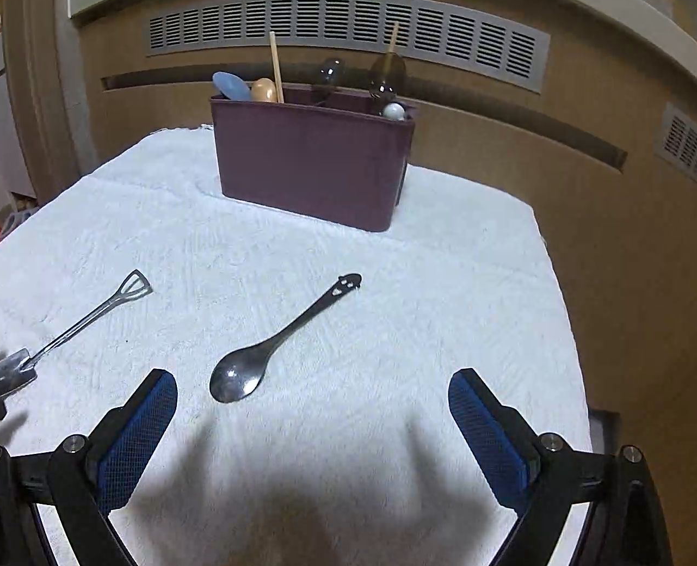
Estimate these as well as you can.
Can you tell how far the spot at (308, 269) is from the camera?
The range from the camera to the spot at (308, 269) is 0.254m.

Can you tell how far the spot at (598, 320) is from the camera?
The range from the camera to the spot at (598, 320) is 0.475m.

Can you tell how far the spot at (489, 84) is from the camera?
The range from the camera to the spot at (489, 84) is 0.324m.

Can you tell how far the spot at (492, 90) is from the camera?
The range from the camera to the spot at (492, 90) is 0.328m.

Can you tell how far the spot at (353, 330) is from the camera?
The range from the camera to the spot at (353, 330) is 0.215m.

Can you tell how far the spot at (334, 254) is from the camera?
The range from the camera to the spot at (334, 254) is 0.269m.

